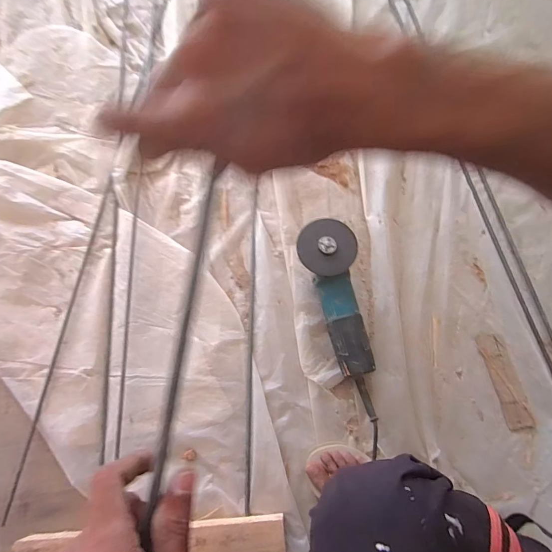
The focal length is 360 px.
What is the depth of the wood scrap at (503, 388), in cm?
64.3
